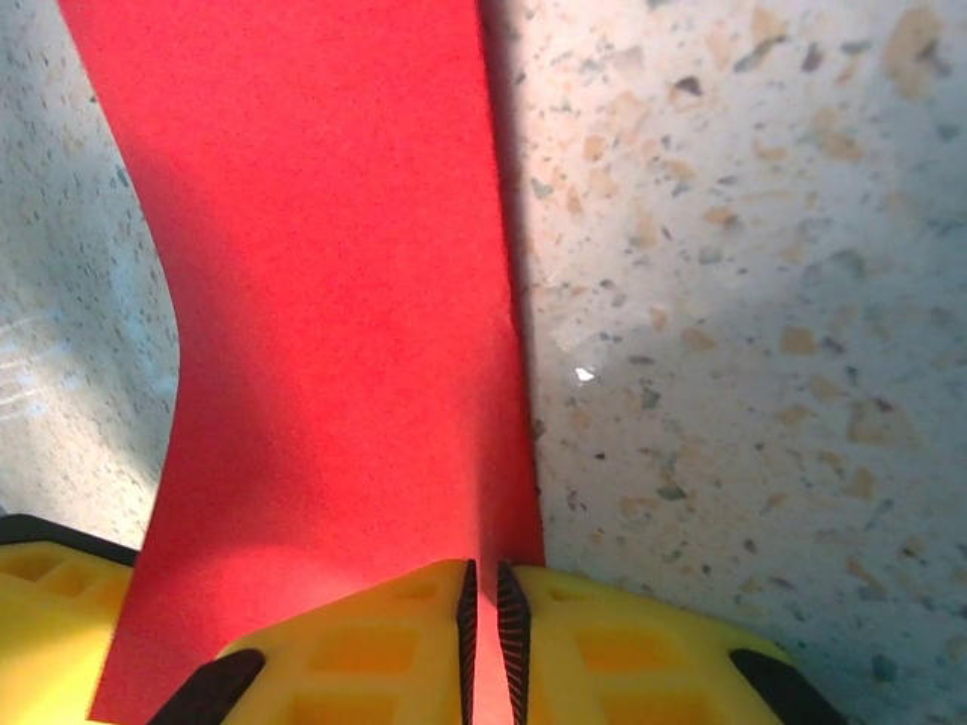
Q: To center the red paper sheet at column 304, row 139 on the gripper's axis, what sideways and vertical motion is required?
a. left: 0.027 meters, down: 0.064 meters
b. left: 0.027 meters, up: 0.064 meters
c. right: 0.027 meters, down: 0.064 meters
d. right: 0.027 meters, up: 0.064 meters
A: b
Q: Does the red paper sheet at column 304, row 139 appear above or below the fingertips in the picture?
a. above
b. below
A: a
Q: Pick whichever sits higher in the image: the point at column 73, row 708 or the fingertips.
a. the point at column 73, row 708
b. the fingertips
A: b
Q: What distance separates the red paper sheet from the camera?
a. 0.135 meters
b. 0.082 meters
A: b
